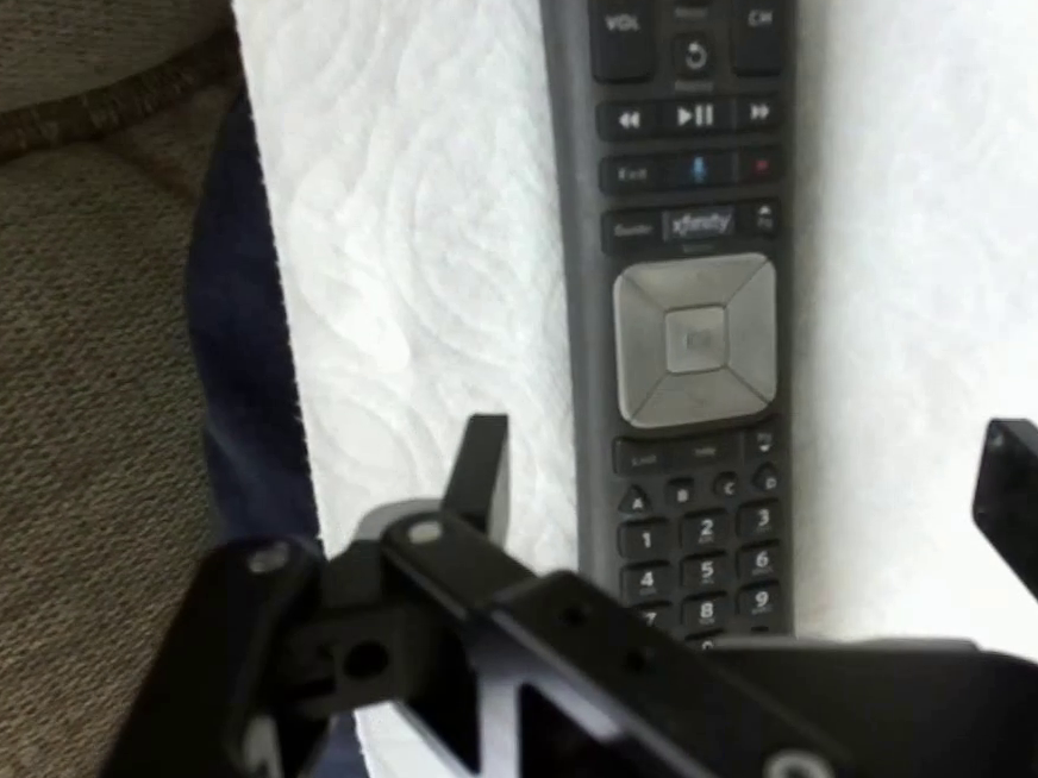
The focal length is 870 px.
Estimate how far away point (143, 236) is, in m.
0.25
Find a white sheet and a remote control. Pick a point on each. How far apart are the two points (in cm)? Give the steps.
White sheet: pixel (951, 221), depth ≈ 18.3 cm
Remote control: pixel (689, 340), depth ≈ 17.6 cm
Gap in the image plane ≈ 6.1 cm
Depth gap = 18.3 − 17.6 = 0.7 cm
Total distance = √(gap in the image plane² + depth gap²) = √(6.1² + 0.7²) = 6.1 cm
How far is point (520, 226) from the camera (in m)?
0.18
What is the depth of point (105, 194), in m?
0.25
